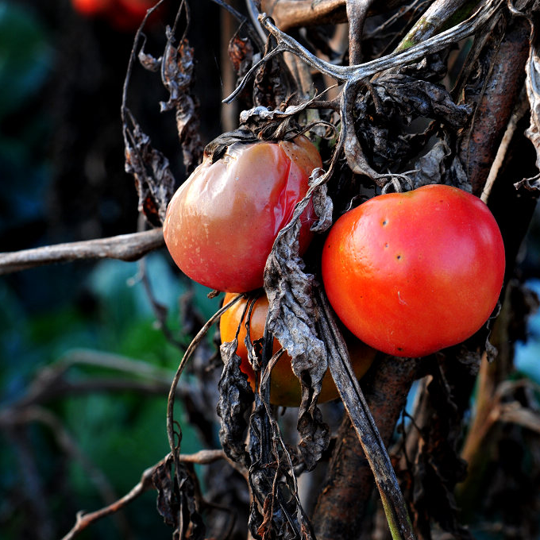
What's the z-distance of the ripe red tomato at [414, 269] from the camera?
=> The depth is 14 inches.
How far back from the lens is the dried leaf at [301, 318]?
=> Estimated at 15 inches.
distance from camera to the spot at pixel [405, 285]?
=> Somewhere near 14 inches.
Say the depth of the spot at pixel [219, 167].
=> The camera is 16 inches from the spot at pixel [219, 167].
